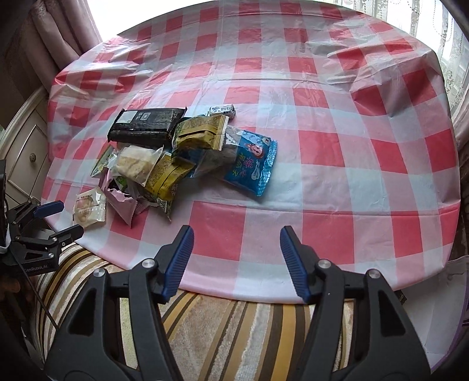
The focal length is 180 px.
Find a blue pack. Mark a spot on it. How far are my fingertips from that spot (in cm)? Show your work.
Where the fingertips would meet: pixel (238, 232), depth ~ 12.9 cm
Blue pack: pixel (251, 168), depth ~ 17.7 cm
Forward = object depth - fingertip depth = 17.7 - 12.9 = 4.8 cm
Right of the fingertips ~ 1.3 cm
Down from the fingertips ~ -5.0 cm
Distance = sqrt(forward**2 + right**2 + down**2) = sqrt(4.8**2 + 1.3**2 + (-5.0)**2) = 7.1 cm
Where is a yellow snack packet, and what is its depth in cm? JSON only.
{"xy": [168, 171], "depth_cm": 18.3}
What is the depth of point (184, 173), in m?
0.179
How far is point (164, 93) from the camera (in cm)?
32.0
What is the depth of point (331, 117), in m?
0.228
